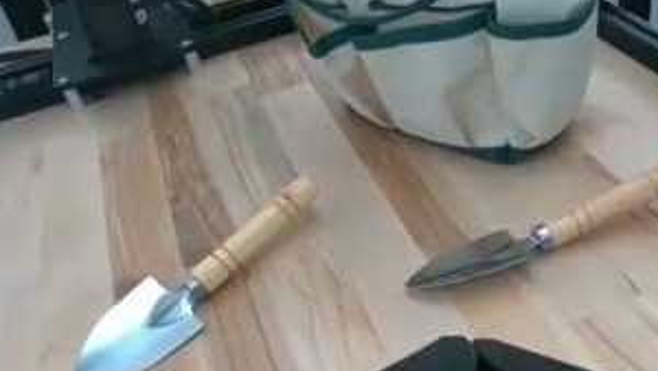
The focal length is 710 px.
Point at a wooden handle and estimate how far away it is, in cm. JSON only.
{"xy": [224, 262], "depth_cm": 40.7}
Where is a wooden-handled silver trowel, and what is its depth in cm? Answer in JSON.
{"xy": [143, 330], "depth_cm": 38.4}
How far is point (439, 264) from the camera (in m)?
0.40
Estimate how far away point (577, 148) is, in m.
0.47
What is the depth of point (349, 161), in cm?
49.2
